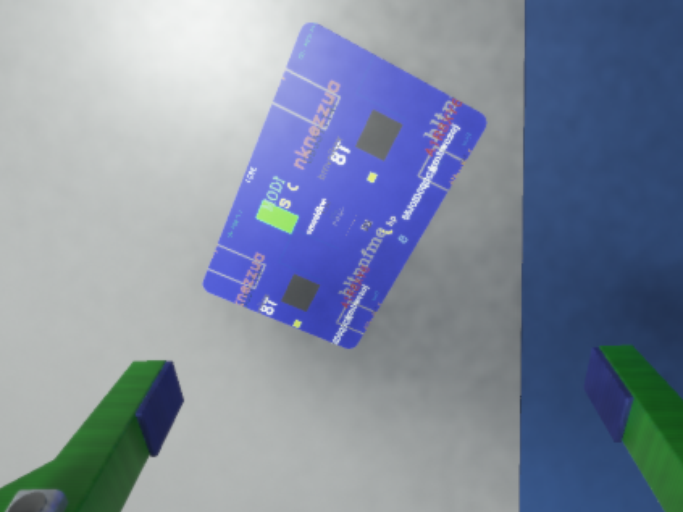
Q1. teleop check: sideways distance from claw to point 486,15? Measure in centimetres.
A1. 2.6 to the right

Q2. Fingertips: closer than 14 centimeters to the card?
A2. Yes

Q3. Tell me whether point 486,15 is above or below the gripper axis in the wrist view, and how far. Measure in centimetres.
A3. 6.8 up

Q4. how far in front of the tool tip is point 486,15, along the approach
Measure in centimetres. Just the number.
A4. 5.2

